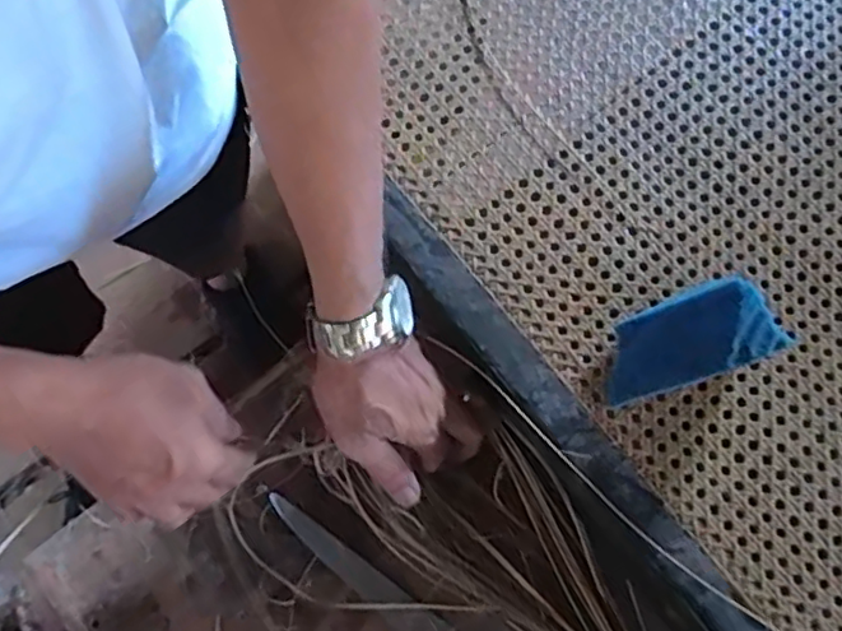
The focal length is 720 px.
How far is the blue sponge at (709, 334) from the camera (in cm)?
45.8
